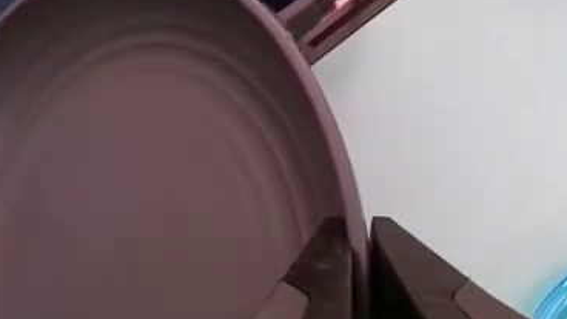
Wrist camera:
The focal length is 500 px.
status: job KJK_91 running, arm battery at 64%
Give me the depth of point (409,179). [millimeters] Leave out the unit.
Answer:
282
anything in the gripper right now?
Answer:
Yes, the rim of a round dish
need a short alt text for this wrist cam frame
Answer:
Gripper holding a pinkish-brown dish by its rim
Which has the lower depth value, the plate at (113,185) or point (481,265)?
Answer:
plate at (113,185)
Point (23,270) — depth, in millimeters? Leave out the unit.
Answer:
161
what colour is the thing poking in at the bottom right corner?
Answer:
It's bright blue, close to turquoise.
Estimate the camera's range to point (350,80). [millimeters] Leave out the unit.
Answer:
308
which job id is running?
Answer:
KJK_91
